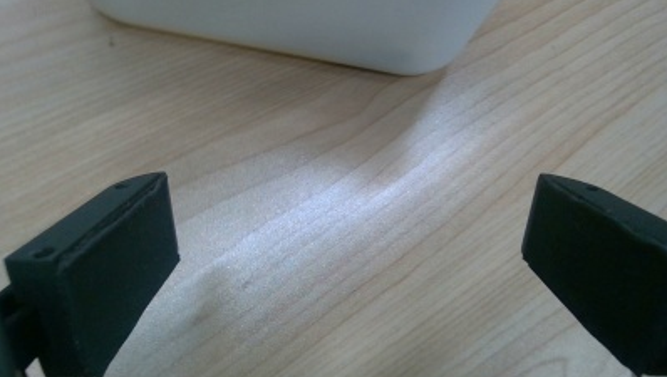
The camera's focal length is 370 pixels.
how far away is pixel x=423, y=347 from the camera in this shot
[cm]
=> 12.8
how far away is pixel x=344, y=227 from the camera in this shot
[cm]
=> 14.3
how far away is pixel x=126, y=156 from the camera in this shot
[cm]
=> 14.3
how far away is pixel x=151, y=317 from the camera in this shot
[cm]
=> 12.1
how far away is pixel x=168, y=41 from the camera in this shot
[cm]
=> 16.8
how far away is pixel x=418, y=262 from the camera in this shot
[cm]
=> 14.1
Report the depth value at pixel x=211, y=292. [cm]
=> 12.7
